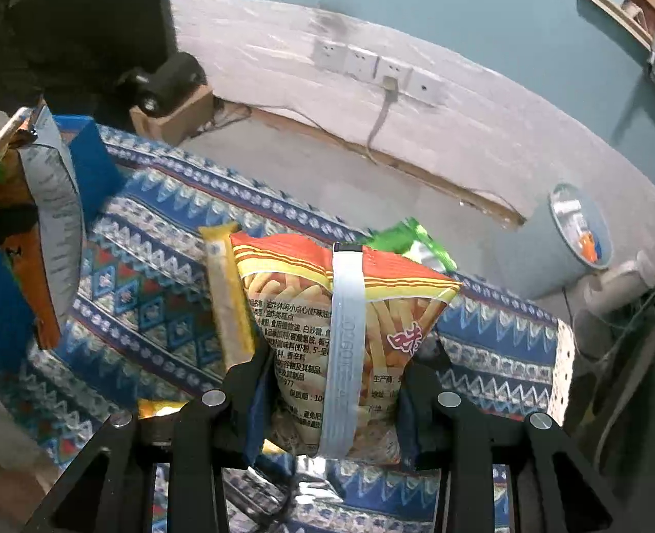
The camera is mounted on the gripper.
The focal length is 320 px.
Input: Give me the range from the camera to the spot at pixel <226, 337>.
A. 45 cm
B. 10 cm
C. 17 cm
D. 28 cm
Output: D. 28 cm
Input: Estimate the camera's range to the spot at pixel <312, 263>.
A. 10 cm
B. 5 cm
Output: A. 10 cm
Input: Give me the depth of the spot at pixel <146, 104>.
A. 74 cm
B. 48 cm
C. 114 cm
D. 176 cm
Output: A. 74 cm
Input: Give the depth of the spot at pixel <308, 158> relative to the camera.
A. 390 cm
B. 147 cm
C. 239 cm
D. 90 cm
Output: D. 90 cm
Input: I need to know if the spot at pixel <400, 435> is closer than 3 cm to the camera.
A. Yes
B. No
Output: B. No
Input: Camera-to-spot at pixel <517, 207> range?
A. 160 cm
B. 45 cm
C. 24 cm
D. 84 cm
Output: D. 84 cm
Input: Give the depth of the spot at pixel <198, 374> relative to the camera.
A. 15 cm
B. 29 cm
Output: B. 29 cm
Input: What's the straight distance from the spot at pixel <198, 374> over to the spot at pixel <308, 158>?
A. 75 cm
B. 35 cm
Output: A. 75 cm
